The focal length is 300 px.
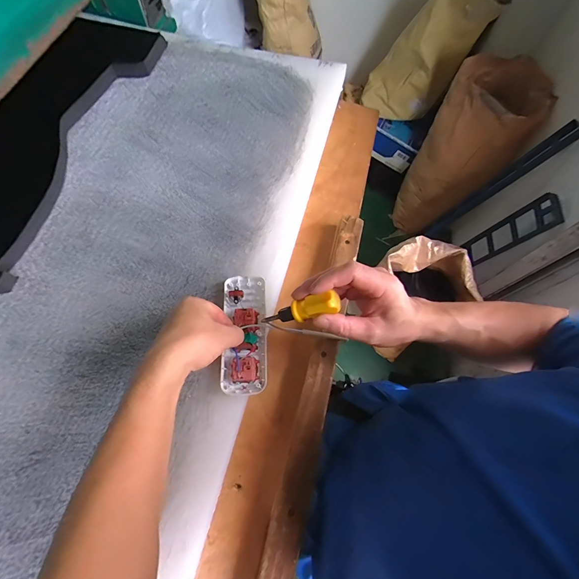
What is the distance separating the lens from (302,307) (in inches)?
12.07

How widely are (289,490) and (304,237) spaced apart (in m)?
0.383

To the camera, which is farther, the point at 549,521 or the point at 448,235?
the point at 448,235

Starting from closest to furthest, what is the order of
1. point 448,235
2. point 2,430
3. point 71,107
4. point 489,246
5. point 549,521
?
point 549,521
point 2,430
point 71,107
point 489,246
point 448,235

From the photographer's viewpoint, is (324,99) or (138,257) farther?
(324,99)

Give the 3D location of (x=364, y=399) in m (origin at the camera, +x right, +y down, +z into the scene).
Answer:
(0.124, 0.180, 0.491)

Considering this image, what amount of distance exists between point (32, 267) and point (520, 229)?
54.48 inches

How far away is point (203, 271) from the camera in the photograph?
45.5 centimetres

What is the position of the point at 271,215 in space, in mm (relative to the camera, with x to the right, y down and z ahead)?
(-30, -121, 490)

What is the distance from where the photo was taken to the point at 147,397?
24.5 centimetres

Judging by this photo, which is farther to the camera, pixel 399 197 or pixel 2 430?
pixel 399 197

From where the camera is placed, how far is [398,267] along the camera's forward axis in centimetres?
113.7

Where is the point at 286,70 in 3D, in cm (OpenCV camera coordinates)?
(-0.6, -45.2, 61.9)

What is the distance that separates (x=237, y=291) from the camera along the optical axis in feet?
1.356

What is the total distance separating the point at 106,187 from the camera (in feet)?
1.673

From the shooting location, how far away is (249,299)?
42.5cm

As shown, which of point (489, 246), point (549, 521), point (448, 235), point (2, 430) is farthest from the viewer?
point (448, 235)

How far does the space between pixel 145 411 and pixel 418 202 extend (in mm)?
1695

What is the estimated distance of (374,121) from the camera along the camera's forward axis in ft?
2.257

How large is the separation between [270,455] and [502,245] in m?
1.199

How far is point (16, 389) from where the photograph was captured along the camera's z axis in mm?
389

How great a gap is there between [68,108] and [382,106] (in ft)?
4.987

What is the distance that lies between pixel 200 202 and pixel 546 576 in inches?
20.99
